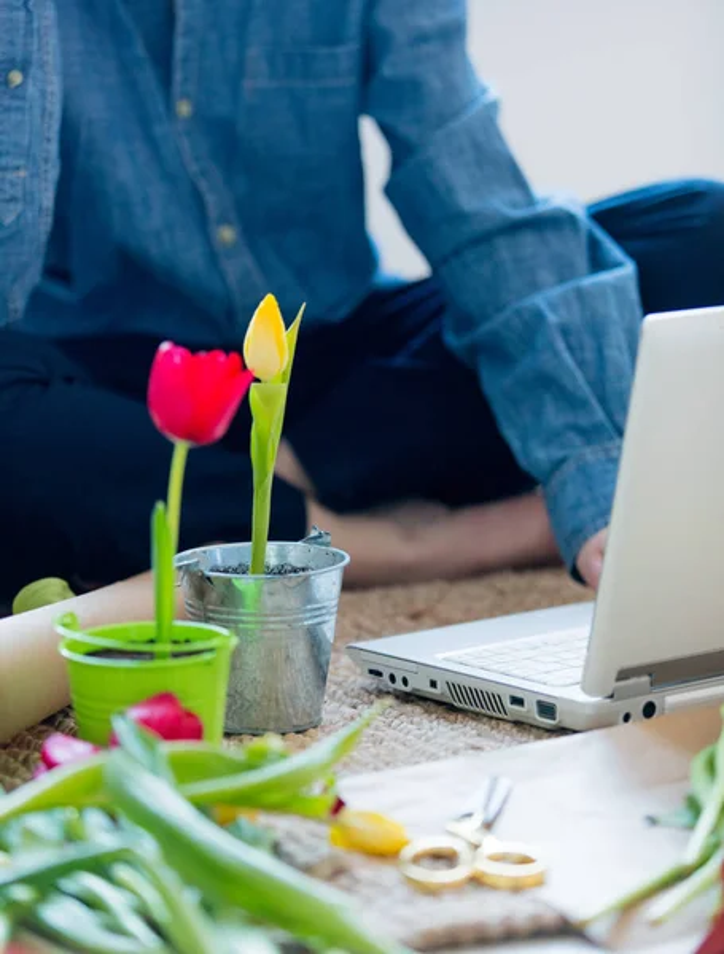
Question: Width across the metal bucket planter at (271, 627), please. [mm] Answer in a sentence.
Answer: Width-wise, the metal bucket planter at (271, 627) comes in at 86 mm.

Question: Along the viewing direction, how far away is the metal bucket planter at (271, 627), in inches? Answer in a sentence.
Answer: The z-distance from the camera to the metal bucket planter at (271, 627) is 50.2 in.

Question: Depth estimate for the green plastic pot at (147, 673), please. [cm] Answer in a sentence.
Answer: Along the camera's viewing axis, the green plastic pot at (147, 673) is 109.5 cm out.

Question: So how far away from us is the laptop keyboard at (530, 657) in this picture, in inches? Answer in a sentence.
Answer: The laptop keyboard at (530, 657) appears at a camera distance of 55.3 in.

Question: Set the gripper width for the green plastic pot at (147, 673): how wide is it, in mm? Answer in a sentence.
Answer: For the green plastic pot at (147, 673), the width is 82 mm.

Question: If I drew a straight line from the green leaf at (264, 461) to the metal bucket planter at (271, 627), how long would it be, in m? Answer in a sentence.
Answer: The distance of the green leaf at (264, 461) from the metal bucket planter at (271, 627) is about 0.113 m.

